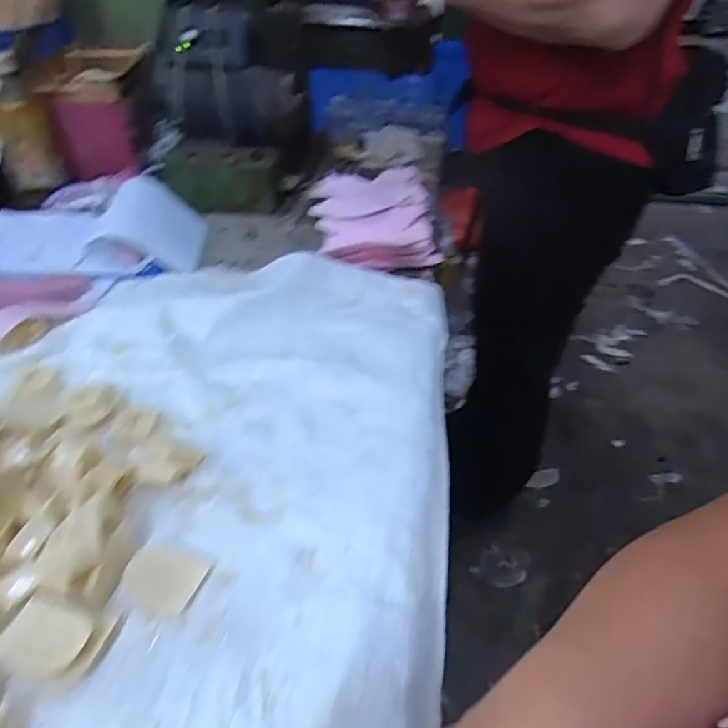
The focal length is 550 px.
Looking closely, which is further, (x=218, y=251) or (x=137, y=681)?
(x=218, y=251)

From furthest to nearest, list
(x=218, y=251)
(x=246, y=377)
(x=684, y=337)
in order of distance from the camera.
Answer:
1. (x=684, y=337)
2. (x=218, y=251)
3. (x=246, y=377)

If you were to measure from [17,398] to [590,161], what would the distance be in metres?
0.647

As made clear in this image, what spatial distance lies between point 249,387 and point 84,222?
374mm

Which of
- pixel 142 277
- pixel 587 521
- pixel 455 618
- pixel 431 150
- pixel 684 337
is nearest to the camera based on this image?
pixel 142 277

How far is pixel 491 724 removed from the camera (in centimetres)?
18.6

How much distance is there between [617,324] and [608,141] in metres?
1.292

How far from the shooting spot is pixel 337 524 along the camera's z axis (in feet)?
1.278

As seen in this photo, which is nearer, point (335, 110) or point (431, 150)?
point (431, 150)

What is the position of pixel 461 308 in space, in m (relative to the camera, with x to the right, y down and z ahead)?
(0.335, -0.190, 1.888)

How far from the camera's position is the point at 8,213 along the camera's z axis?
695mm

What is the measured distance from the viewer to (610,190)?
69.8cm

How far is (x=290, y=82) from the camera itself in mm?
688

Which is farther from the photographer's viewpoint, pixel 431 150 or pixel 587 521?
pixel 587 521

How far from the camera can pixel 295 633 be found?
33.6cm

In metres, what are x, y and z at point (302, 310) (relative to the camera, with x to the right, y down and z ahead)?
(-0.061, -0.054, 0.549)

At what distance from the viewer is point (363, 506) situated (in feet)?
1.311

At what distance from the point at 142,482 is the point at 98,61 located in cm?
80.7

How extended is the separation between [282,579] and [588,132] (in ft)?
1.847

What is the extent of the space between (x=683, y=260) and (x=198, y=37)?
2091 mm

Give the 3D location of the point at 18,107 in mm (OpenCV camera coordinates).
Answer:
(-421, -313, 669)

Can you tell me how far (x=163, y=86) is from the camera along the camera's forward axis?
0.690m

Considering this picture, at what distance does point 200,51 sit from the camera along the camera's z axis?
2.176 ft
